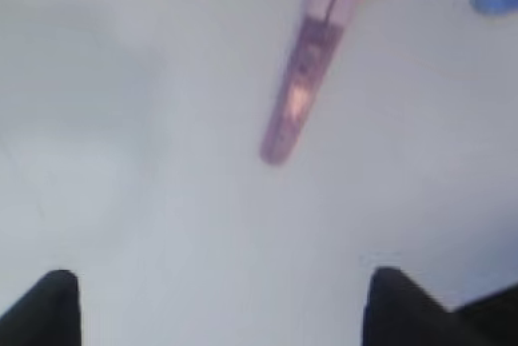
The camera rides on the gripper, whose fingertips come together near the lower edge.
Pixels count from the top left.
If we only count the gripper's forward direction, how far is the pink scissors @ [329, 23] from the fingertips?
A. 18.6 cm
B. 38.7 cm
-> A
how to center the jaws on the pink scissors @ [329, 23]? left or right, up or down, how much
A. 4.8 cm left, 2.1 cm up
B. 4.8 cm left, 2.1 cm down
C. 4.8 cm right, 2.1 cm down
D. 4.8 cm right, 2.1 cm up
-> D
